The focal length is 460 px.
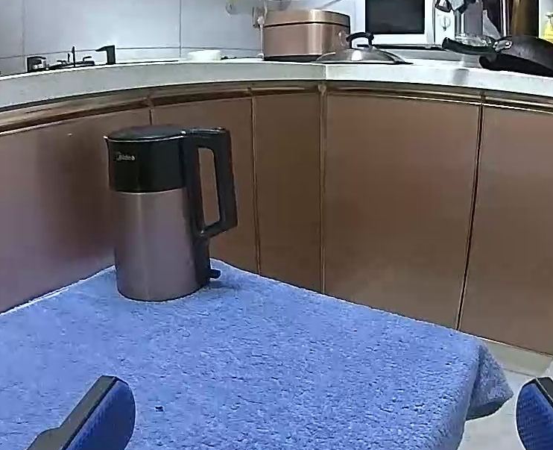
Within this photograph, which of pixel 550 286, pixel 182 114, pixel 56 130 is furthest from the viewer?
pixel 550 286

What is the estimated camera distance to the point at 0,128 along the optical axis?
569 millimetres

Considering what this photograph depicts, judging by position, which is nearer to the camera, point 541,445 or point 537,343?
point 541,445

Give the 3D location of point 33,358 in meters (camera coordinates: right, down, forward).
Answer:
(-0.305, 0.159, 0.495)

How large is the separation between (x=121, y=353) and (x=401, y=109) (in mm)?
908

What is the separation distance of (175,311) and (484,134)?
2.688 feet

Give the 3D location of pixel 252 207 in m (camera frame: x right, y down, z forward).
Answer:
(-0.058, -0.041, 1.087)

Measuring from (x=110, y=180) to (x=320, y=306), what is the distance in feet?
1.140

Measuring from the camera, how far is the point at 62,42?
1.138 m

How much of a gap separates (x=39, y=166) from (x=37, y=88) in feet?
0.392

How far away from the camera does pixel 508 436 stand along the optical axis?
0.887 meters

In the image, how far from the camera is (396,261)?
124.0 cm

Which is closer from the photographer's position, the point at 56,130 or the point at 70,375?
the point at 70,375

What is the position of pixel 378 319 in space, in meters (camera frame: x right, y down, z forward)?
(0.132, 0.122, 0.576)

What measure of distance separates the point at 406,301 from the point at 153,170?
89.2 centimetres

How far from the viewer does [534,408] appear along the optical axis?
9.1 cm

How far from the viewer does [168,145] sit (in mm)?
603

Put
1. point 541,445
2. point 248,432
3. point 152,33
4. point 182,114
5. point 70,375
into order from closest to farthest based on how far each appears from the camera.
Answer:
point 541,445 → point 248,432 → point 70,375 → point 182,114 → point 152,33

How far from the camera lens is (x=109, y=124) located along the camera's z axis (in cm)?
72.8

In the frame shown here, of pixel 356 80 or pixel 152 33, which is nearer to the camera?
pixel 356 80

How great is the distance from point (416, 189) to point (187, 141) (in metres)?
0.727

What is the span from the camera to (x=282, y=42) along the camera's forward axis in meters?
1.562

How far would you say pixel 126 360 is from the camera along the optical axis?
50.0 cm
